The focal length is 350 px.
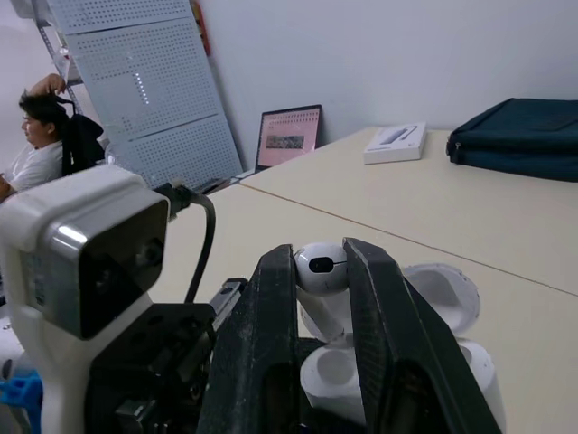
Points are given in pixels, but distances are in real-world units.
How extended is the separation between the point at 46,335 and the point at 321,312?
0.290 feet

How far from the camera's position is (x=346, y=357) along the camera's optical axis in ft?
0.347

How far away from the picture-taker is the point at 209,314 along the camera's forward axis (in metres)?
0.143

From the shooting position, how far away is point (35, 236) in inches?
3.80

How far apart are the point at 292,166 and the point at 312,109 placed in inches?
14.85

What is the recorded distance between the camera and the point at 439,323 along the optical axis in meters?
0.066

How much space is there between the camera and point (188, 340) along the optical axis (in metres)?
0.129

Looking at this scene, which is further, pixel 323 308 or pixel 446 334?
pixel 323 308

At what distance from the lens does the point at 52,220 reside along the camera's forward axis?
0.099 m

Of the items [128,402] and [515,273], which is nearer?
[128,402]

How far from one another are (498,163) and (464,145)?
0.063m

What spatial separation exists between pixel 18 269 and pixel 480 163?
557 mm

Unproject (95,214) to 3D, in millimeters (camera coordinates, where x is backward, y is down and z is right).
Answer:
(-107, -1, -59)

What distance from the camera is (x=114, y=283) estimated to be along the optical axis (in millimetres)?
116

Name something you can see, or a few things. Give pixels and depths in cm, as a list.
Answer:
- earbud (315,271): 9.4 cm

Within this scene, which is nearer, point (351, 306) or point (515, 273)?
point (351, 306)

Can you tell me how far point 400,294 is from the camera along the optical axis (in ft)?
0.229

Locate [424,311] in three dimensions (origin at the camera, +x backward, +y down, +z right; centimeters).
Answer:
(-6.8, 1.8, 2.6)
